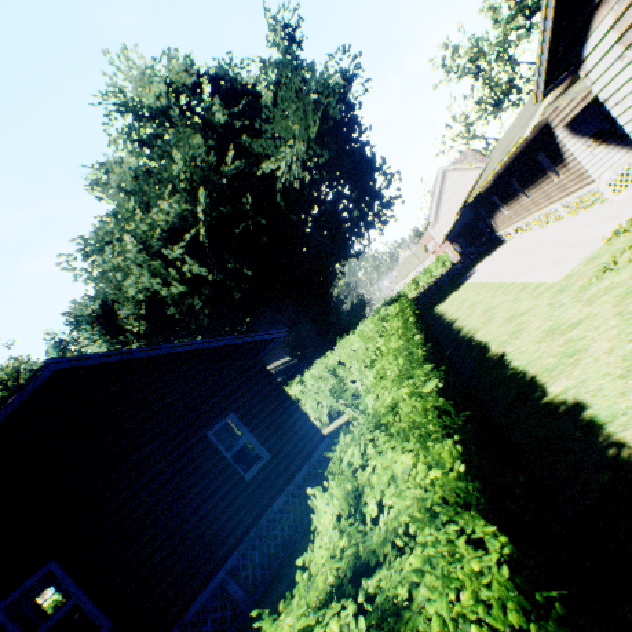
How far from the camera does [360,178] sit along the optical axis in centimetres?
3357

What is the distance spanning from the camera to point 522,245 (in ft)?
87.6

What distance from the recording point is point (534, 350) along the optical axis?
388 inches

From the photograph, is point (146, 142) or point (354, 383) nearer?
point (354, 383)

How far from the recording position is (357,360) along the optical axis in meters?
21.1

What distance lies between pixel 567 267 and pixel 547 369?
7167 mm

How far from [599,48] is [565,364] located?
255 inches

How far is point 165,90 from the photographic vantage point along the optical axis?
32.9 m

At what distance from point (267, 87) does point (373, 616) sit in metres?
36.9

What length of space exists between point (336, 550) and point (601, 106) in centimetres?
2096

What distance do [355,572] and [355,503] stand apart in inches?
26.1

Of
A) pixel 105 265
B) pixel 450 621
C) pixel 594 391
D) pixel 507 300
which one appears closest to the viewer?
pixel 450 621

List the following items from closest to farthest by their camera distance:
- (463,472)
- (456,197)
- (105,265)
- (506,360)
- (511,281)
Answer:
(463,472)
(506,360)
(511,281)
(105,265)
(456,197)

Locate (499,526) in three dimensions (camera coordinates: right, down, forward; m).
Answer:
(1.13, 1.30, 2.55)

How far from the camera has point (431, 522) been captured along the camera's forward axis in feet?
8.18

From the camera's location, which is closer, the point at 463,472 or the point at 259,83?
the point at 463,472

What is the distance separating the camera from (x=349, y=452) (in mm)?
4538

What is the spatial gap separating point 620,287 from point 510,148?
12.7m

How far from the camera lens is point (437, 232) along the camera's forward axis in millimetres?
61957

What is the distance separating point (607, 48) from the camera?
28.5 feet

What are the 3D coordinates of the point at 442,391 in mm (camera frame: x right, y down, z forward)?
(1735, 1036, 5824)

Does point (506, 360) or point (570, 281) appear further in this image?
point (570, 281)

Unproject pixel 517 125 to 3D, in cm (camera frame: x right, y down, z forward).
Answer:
(1105, -1034, 2394)
